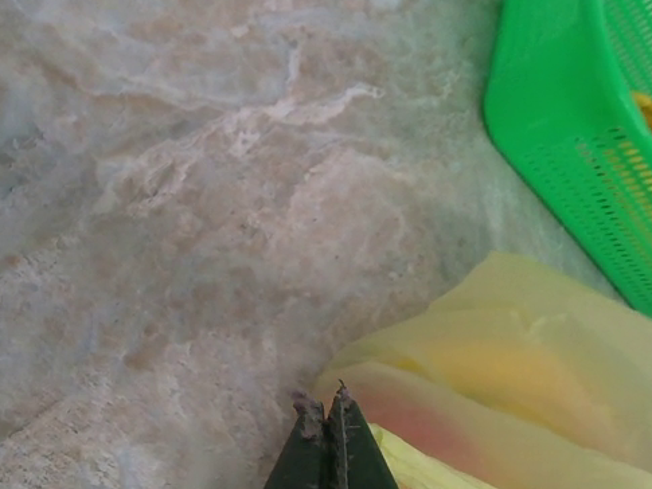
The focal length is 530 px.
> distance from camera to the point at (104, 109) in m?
0.187
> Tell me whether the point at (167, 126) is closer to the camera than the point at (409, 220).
yep
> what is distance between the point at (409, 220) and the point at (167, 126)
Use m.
0.142
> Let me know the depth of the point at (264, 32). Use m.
0.250
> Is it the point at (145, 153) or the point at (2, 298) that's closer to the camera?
point at (2, 298)
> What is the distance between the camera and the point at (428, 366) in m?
0.207
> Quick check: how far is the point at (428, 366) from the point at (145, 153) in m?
0.135
